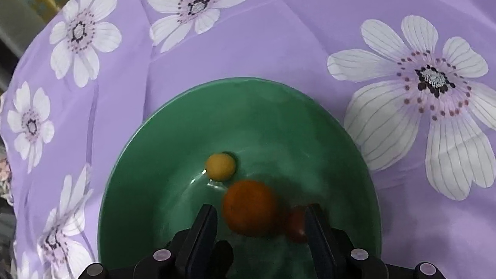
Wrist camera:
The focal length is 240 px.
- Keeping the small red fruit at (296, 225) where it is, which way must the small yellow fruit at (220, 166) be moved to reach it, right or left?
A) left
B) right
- B
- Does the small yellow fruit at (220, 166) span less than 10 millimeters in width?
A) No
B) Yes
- A
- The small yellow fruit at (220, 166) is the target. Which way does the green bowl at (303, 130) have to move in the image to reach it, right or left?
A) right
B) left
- B
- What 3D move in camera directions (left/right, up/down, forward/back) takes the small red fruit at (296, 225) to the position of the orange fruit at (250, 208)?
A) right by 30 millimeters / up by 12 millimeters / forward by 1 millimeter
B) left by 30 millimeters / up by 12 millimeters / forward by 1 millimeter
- B
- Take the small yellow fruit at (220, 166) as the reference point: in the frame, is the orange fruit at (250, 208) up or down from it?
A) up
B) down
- B
